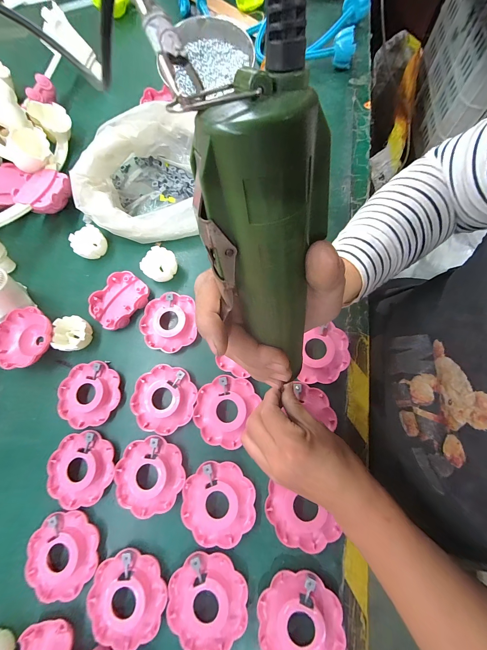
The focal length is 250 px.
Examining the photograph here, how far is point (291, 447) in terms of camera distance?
0.699 ft

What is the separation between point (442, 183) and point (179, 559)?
48.2 cm

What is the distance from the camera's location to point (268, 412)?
9.60 inches

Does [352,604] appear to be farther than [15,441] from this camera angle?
No

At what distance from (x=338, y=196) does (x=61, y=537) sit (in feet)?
1.941

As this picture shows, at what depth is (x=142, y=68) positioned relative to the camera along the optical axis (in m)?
0.490

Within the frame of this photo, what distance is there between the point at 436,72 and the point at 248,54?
63.6 centimetres

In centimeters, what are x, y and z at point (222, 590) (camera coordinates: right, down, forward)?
(-2.2, 28.3, 26.8)

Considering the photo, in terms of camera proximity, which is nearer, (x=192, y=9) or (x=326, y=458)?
(x=326, y=458)

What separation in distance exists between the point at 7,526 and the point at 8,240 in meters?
0.426

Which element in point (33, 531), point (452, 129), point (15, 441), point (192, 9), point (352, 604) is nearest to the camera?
point (352, 604)

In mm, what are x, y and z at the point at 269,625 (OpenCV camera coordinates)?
(26, 311, 259)

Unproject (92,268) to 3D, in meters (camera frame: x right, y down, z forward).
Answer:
(-0.243, -0.090, 0.402)

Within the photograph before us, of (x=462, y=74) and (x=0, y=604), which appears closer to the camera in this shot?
(x=0, y=604)

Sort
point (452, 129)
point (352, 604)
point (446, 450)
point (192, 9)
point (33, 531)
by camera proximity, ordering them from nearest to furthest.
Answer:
point (446, 450)
point (352, 604)
point (33, 531)
point (192, 9)
point (452, 129)

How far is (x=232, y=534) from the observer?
0.287 m

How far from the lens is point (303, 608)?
0.828 ft

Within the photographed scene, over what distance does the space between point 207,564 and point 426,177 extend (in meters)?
0.465

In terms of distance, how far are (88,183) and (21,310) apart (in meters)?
0.207

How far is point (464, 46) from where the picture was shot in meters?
0.578

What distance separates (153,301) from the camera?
36.8 cm

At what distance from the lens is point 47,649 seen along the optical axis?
267mm

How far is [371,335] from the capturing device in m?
0.338
